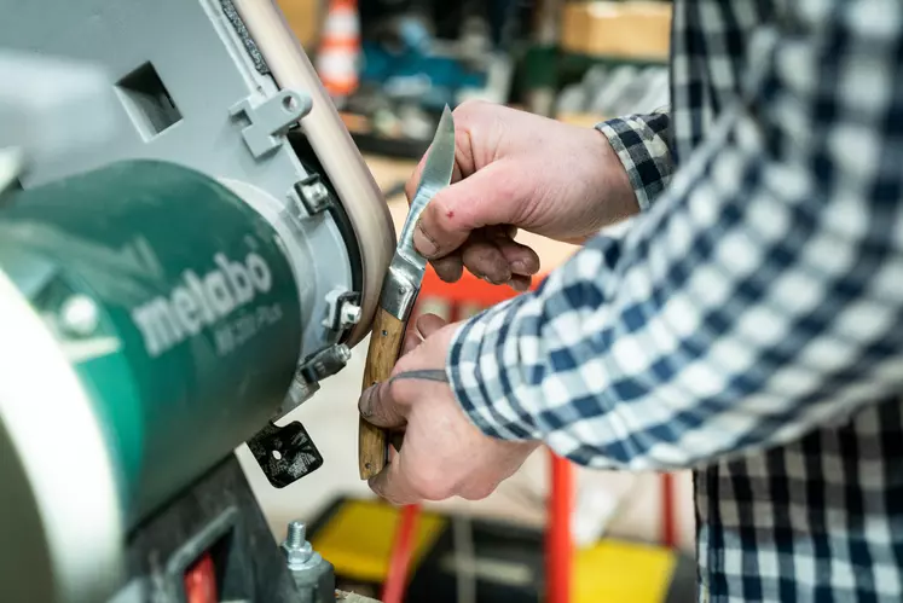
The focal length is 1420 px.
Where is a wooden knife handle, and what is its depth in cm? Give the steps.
Location: (372, 376)
Edges: (368, 479), (387, 312)
Span in the image = sqrt((387 - 368)^2 + (479 - 312)^2) = 168 px
Physical span: about 10.0 cm
Depth = focal length * physical span / span in the image = 1420 * 10.0 / 168 = 84.5 cm
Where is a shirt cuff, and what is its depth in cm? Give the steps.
Location: (490, 372)
Edges: (484, 311), (498, 438)
Span in the image = sqrt((498 - 484)^2 + (438 - 311)^2) = 128 px
Physical span: about 6.6 cm
Depth = focal length * physical span / span in the image = 1420 * 6.6 / 128 = 73.2 cm
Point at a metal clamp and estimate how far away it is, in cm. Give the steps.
Location: (271, 119)
Edges: (242, 137), (306, 94)
Span in the image = sqrt((306 - 242)^2 + (137 - 94)^2) = 77 px
Physical span: about 4.2 cm
Depth = focal length * physical span / span in the image = 1420 * 4.2 / 77 = 77.5 cm
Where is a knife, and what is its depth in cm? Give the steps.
Location: (401, 294)
Edges: (362, 479), (445, 109)
Span in the image = sqrt((445 - 362)^2 + (479 - 109)^2) = 379 px
Physical span: about 22.6 cm
Depth = focal length * physical span / span in the image = 1420 * 22.6 / 379 = 84.7 cm
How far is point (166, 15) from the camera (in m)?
0.785
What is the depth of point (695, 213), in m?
0.635
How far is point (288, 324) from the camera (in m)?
0.730
